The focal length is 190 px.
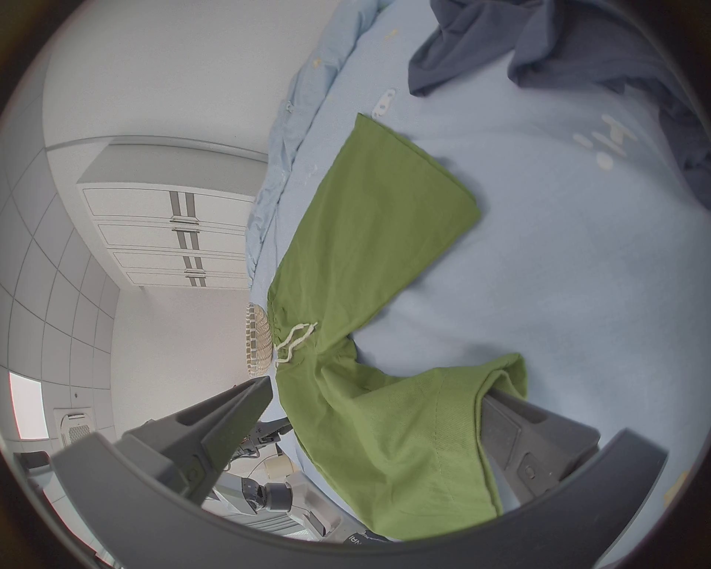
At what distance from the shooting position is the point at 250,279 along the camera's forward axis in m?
1.233

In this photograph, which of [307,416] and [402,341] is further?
[307,416]

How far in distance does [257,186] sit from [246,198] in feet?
0.412

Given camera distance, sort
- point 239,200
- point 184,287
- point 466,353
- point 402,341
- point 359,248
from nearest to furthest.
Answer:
point 466,353 → point 402,341 → point 359,248 → point 239,200 → point 184,287

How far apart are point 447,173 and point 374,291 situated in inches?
4.50

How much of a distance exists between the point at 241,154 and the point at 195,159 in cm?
38.9

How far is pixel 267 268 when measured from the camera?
75.3cm

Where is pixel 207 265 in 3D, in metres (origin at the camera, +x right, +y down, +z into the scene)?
(-1.567, -0.213, 1.727)

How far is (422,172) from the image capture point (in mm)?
141

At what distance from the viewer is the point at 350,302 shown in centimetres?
20.4

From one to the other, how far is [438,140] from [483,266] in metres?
0.118

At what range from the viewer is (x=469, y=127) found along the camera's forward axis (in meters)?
0.112

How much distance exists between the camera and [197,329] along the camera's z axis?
7.453 ft

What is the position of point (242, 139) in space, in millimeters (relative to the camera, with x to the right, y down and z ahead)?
(-909, -1177, 1180)

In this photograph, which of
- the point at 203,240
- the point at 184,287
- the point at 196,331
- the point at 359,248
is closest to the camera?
the point at 359,248

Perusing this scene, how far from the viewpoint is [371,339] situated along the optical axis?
200mm

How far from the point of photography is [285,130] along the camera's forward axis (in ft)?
1.626

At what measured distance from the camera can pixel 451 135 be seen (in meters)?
0.126

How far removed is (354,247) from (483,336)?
0.156 meters

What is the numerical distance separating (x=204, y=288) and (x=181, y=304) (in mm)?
487

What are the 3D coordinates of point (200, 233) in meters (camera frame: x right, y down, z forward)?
(-1.313, -0.441, 1.333)

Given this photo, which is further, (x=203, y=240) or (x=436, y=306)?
(x=203, y=240)

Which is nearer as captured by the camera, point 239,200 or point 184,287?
point 239,200
